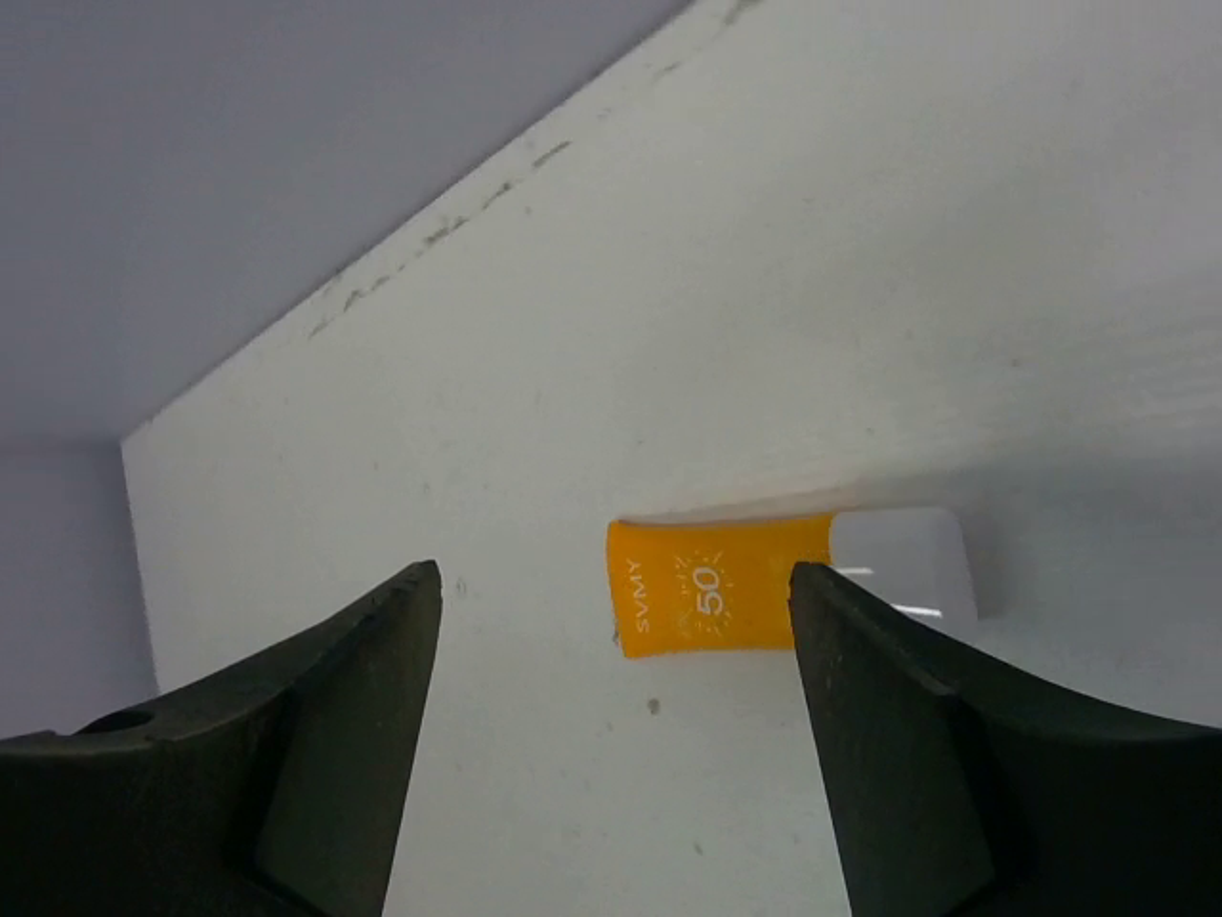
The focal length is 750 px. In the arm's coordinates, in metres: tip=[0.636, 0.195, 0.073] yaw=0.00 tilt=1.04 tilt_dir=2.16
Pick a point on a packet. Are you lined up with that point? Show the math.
Packet: pixel (716, 585)
Spot straight below the gripper: (780, 546)
Error right in the image ≈ -0.020 m
Error up in the image ≈ -0.013 m
Image right, in the arm's axes = (cos(yaw), sin(yaw)) = (cos(0.00), sin(0.00)) = (1.000, 0.000)
Image up, in the arm's axes = (-sin(yaw), cos(yaw)) = (0.000, 1.000)
Move = error right × image right + error up × image up = -0.020 × (1.000, 0.000) + (-0.013) × (0.000, 1.000) = (-0.020, -0.013) m
New position = tip + move = (0.636, 0.195) + (-0.020, -0.013) = (0.616, 0.182) m
Distance to move = √((-0.020)² + (-0.013)²) = 0.024 m
Lined up (within 0.02 m)? 0.024 ≥ 0.02, so no
